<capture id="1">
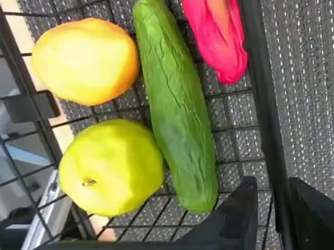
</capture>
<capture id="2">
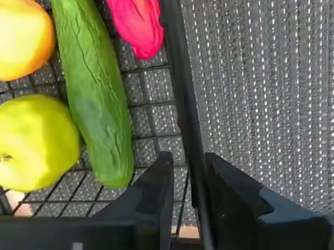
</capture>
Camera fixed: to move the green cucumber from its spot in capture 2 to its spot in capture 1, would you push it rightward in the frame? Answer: Yes
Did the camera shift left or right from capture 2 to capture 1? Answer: Left
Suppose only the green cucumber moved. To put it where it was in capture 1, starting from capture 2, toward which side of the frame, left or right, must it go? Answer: Right
